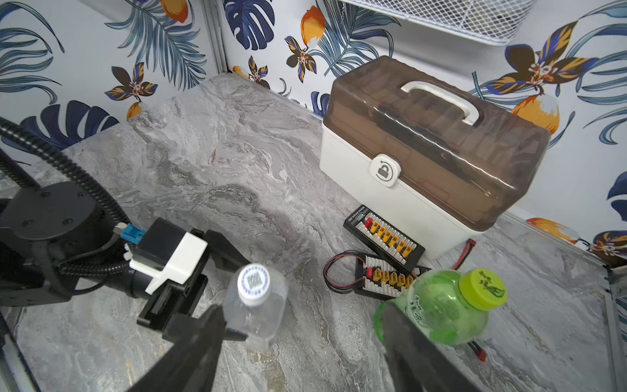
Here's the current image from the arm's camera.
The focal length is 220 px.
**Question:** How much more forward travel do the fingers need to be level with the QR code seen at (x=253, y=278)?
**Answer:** roughly 7.5 centimetres

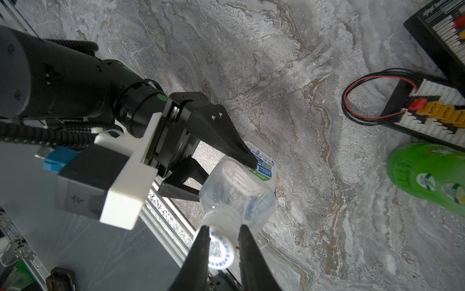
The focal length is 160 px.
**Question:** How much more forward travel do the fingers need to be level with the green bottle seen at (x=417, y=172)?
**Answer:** roughly 9.7 centimetres

